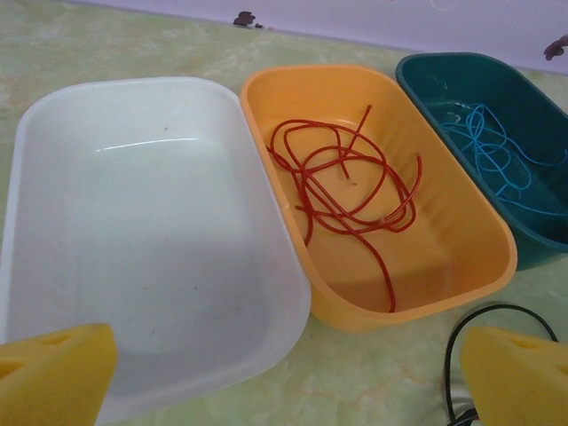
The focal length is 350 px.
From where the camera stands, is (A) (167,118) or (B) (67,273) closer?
(B) (67,273)

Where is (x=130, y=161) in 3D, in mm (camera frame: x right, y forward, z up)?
(-139, 313, 46)

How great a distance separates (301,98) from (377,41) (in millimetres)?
265

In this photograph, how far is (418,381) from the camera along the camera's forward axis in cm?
24.8

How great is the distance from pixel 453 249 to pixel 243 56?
33.2cm

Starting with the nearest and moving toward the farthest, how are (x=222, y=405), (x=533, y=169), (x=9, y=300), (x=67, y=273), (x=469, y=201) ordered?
(x=9, y=300)
(x=222, y=405)
(x=67, y=273)
(x=469, y=201)
(x=533, y=169)

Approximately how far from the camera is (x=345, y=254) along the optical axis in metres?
0.292

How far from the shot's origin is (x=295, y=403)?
8.97 inches

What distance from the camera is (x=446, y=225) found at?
11.86 inches

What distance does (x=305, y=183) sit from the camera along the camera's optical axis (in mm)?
311

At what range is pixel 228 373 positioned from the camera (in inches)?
6.88

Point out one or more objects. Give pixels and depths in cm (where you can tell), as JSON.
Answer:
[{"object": "orange bin", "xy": [408, 306]}, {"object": "blue cable", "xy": [488, 151]}, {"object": "teal bin", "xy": [532, 240], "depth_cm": 25.1}, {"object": "white bin", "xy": [134, 231], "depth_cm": 27.7}]

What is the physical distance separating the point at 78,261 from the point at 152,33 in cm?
32.0

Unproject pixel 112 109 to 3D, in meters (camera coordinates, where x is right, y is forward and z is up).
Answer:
(-0.145, 0.292, 0.087)

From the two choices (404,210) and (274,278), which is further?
(404,210)

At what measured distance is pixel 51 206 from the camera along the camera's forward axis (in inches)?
9.75

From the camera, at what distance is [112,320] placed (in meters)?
0.237

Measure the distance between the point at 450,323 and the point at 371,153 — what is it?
180mm
